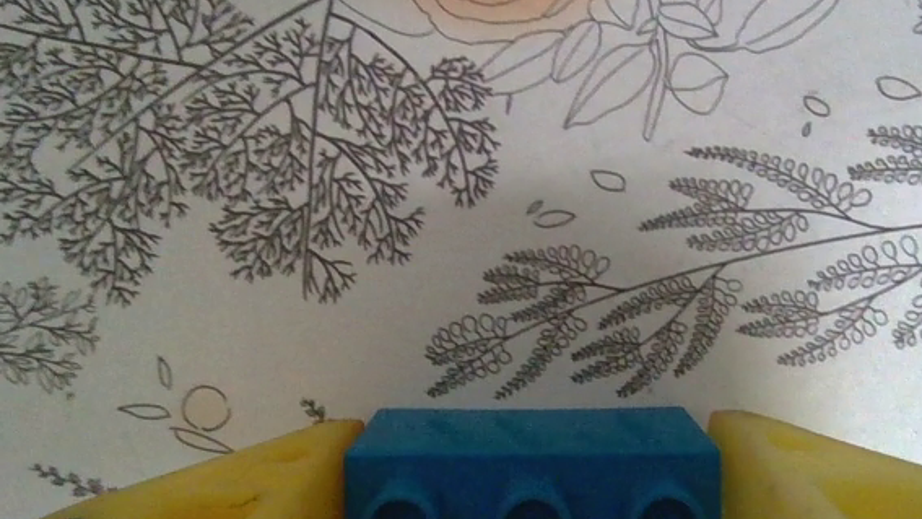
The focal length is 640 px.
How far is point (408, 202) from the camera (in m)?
0.098
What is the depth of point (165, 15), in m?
0.099
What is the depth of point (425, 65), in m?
0.099
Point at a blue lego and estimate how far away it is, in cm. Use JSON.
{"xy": [478, 506], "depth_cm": 8.1}
